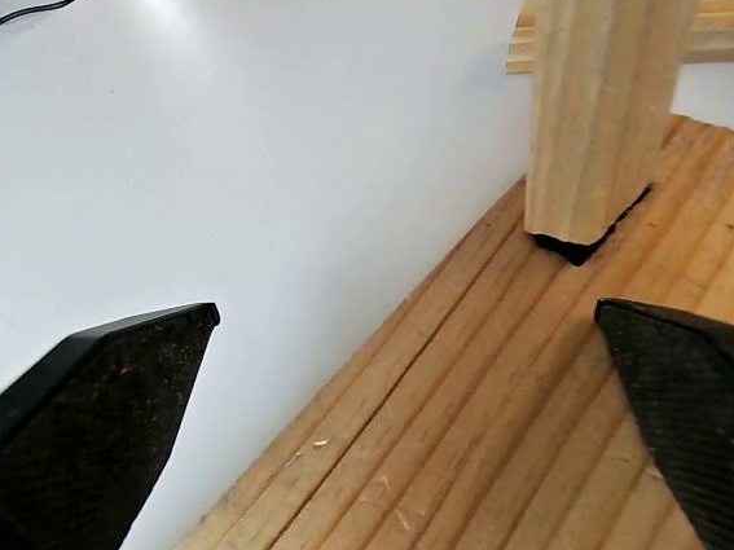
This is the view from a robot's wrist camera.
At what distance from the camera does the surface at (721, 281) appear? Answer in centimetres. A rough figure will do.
That's 9 centimetres.

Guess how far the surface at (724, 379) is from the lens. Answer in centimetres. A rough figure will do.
That's 6 centimetres.

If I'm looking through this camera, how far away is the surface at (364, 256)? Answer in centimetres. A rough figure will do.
15 centimetres or so.

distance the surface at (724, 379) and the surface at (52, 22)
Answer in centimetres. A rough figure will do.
Straight line: 53 centimetres.

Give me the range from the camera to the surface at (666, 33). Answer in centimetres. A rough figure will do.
That's 8 centimetres.

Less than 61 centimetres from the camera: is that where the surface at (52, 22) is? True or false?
True

